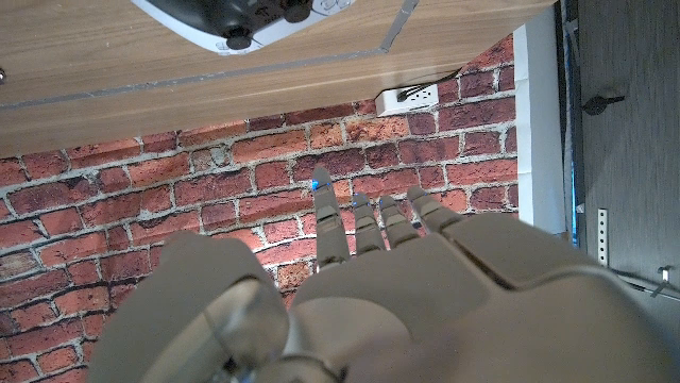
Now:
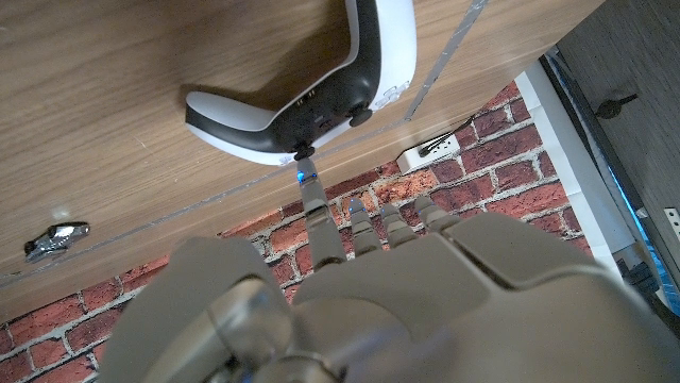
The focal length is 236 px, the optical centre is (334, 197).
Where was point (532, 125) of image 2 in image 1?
[513, 97]
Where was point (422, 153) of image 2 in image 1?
[399, 97]
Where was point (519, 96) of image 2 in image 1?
[511, 62]
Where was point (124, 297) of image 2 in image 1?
[73, 173]
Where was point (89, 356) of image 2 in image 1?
[36, 222]
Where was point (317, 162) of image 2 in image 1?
[285, 73]
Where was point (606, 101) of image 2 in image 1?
[596, 96]
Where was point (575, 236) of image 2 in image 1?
[511, 210]
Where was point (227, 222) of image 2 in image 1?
[187, 120]
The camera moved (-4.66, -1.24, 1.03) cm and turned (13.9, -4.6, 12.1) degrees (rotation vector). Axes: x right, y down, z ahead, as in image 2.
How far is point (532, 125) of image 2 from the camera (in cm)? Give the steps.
Same point in image 1: (513, 97)
Lens distortion: small, but non-square pixels can throw off triangulation
Depth ≈ 60.1 cm
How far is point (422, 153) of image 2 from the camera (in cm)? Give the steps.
Same point in image 1: (399, 97)
Lens distortion: small, but non-square pixels can throw off triangulation
Depth ≈ 56.2 cm
